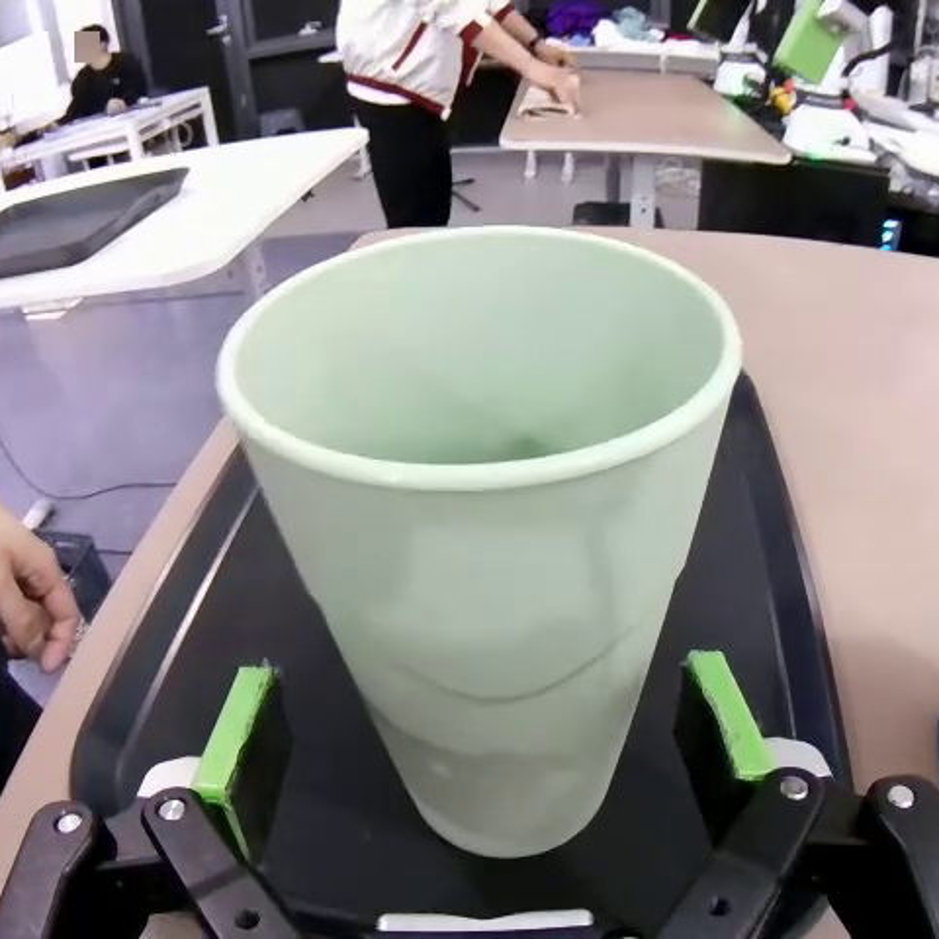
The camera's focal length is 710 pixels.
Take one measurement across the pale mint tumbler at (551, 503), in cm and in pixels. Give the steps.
Actual span ~ 7.4 cm
Opposite edges: (321, 608), (721, 427)
Span in the image = sqrt((721 - 321)**2 + (608 - 427)**2) = 439 px
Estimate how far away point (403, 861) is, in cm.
19.7
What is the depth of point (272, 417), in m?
0.124
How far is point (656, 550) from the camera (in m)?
0.111
